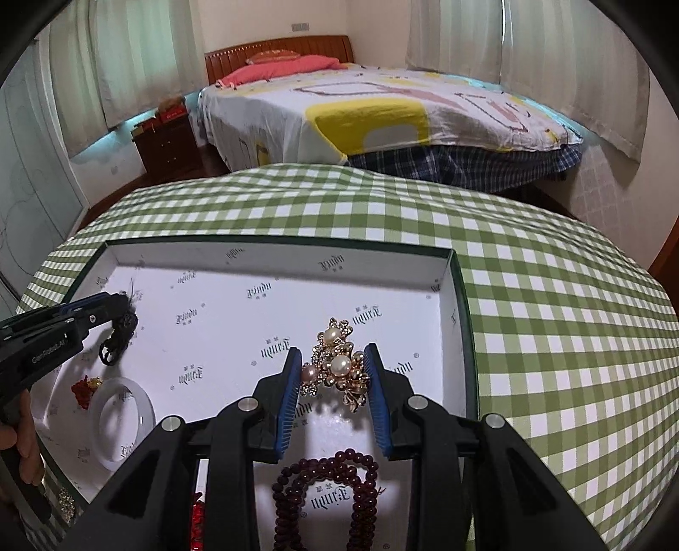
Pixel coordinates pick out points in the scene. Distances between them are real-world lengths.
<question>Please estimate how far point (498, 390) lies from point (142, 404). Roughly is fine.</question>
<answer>22 cm</answer>
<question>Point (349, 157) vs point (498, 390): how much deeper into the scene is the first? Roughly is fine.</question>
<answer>23 cm</answer>
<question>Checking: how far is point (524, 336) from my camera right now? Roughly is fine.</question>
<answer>14 cm</answer>
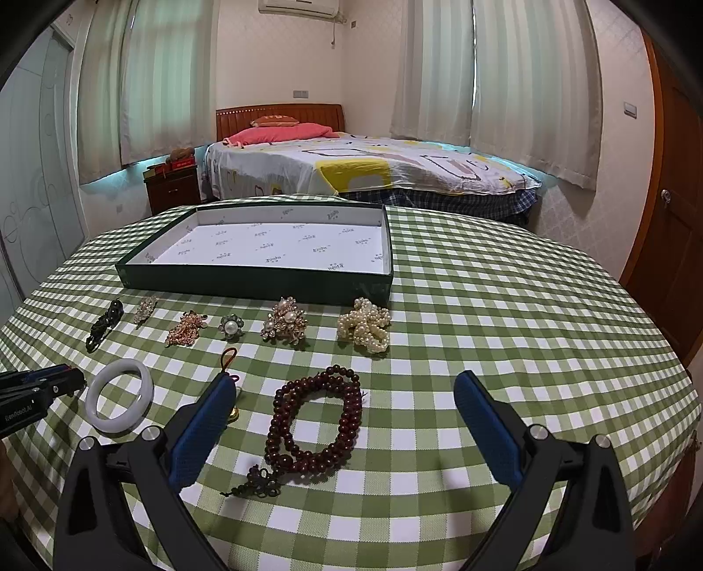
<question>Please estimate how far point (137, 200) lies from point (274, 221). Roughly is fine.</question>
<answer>239 cm</answer>
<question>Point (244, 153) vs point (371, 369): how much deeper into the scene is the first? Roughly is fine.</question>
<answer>85 cm</answer>
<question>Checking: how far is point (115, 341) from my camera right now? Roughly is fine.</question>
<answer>19 cm</answer>
